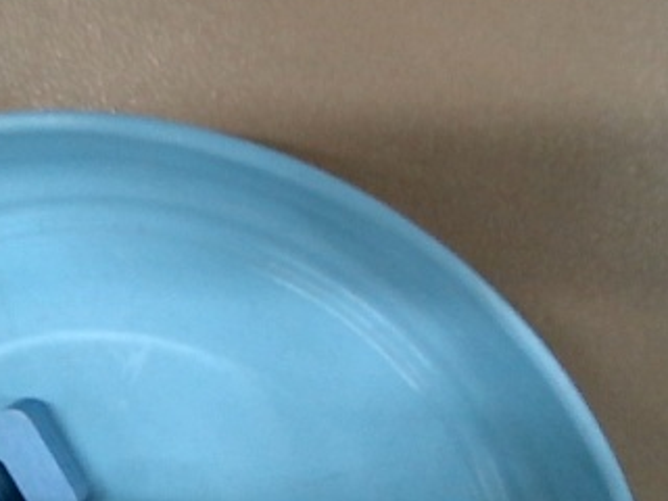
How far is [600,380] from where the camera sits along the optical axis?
6.27 inches

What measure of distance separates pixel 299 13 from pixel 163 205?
0.139 ft

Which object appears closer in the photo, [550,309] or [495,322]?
[495,322]

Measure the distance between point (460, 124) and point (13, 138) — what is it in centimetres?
7.8

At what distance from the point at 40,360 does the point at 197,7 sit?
7.2 centimetres

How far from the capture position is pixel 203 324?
0.488ft

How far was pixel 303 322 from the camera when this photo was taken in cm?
14.8

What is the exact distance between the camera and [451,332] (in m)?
0.138

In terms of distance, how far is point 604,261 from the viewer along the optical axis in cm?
15.6

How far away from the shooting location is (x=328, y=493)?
0.155m

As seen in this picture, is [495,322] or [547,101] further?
[547,101]

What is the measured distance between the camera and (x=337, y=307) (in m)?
0.146

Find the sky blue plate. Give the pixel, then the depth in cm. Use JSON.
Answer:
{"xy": [264, 282], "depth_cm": 14.6}

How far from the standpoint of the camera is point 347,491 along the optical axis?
0.155m

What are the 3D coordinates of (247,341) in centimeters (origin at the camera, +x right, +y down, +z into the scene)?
(-1.6, 1.7, 14.9)

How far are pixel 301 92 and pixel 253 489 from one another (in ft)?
0.249

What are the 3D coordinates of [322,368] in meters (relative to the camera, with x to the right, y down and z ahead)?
(-0.002, 0.022, 0.150)

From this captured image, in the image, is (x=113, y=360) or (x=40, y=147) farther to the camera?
(x=113, y=360)
